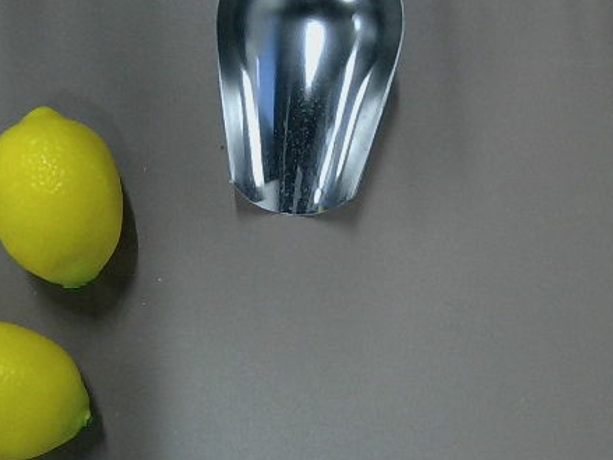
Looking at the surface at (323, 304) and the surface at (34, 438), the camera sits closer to the surface at (34, 438).
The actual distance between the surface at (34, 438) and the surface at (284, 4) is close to 255 millimetres.
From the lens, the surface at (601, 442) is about 383 millimetres away.
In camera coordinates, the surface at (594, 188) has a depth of 383 millimetres.
